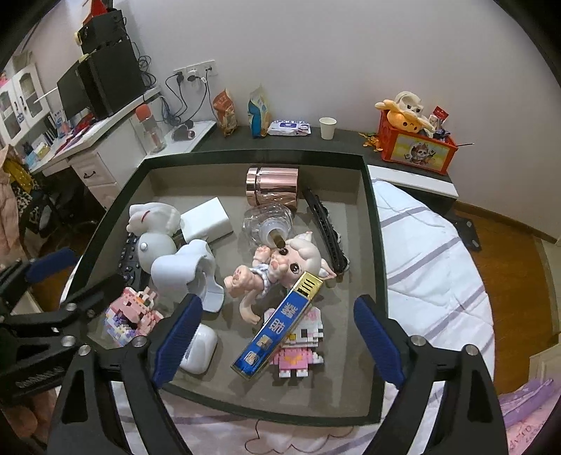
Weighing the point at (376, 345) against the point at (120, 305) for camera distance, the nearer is the point at (376, 345).
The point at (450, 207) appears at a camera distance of 720 millimeters.
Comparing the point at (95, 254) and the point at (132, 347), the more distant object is the point at (95, 254).
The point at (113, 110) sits 645 millimeters from the camera.
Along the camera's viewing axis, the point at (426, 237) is 202 millimeters out.
